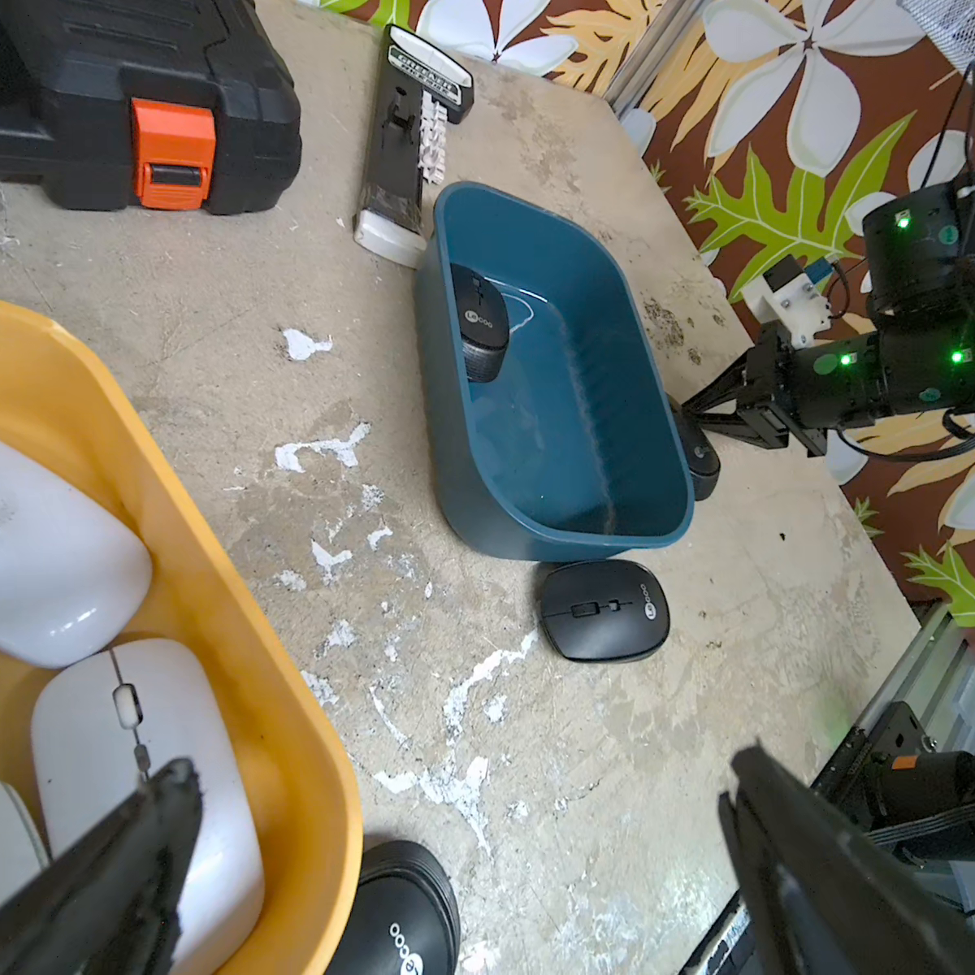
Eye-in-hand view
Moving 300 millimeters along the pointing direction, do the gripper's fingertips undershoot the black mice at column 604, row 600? No
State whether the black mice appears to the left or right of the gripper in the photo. right
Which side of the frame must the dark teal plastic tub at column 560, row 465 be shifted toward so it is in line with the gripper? left
